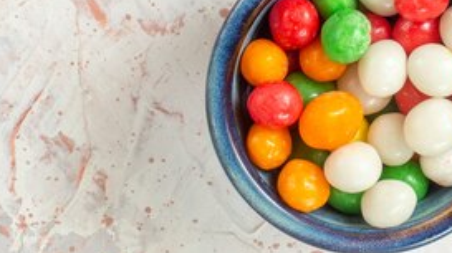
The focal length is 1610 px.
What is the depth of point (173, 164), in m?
0.556
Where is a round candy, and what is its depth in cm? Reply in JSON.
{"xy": [330, 121], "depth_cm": 50.3}
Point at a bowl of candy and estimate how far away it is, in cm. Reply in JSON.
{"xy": [370, 93], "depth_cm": 51.5}
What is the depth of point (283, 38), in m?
0.515
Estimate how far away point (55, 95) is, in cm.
55.8
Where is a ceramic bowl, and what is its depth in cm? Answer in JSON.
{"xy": [439, 199], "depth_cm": 51.7}
